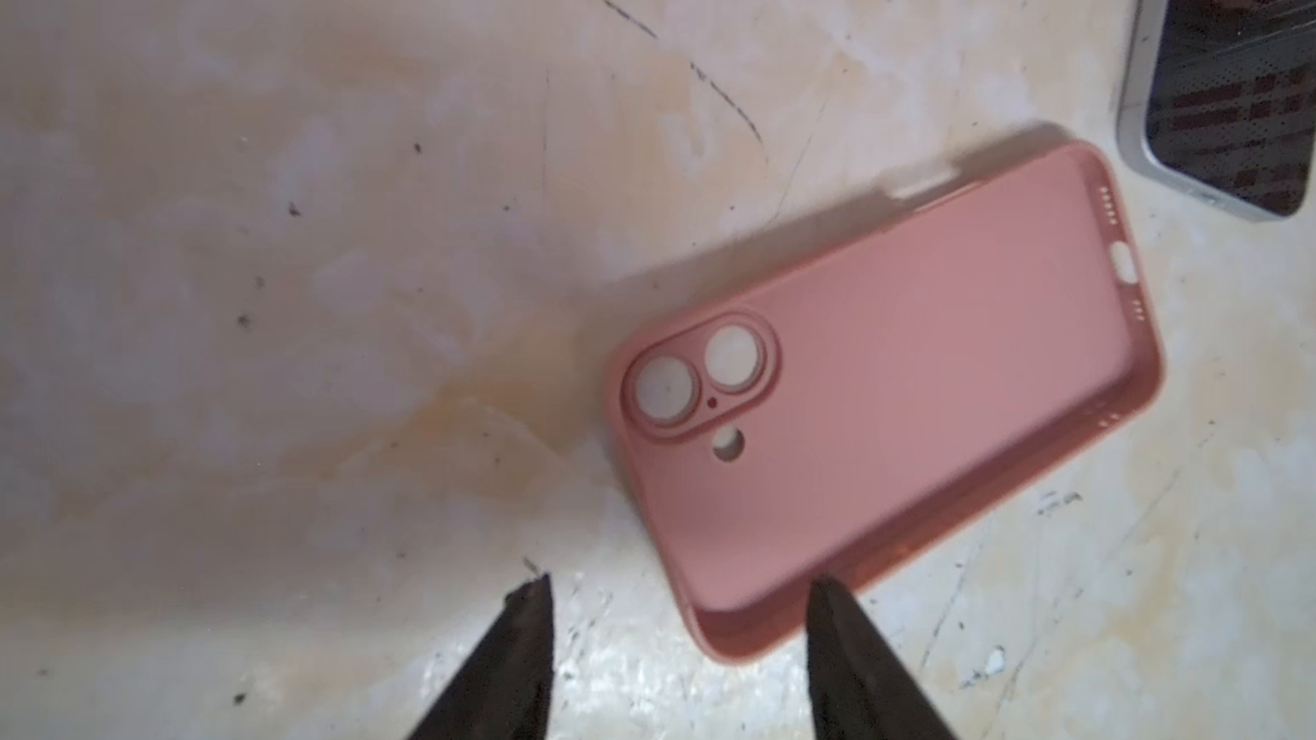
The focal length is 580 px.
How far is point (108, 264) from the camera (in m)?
0.106
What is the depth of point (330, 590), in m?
0.116
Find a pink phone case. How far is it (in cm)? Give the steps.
Pixel: (956, 348)
Endpoints: (833, 249), (955, 527)
Span in pixels = sqrt((955 - 833)^2 + (527 - 249)^2) = 304 px
Real span: about 7.6 cm
Depth = focal length * real span / span in pixels = 580 * 7.6 / 304 = 14.5 cm
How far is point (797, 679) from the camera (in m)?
0.142
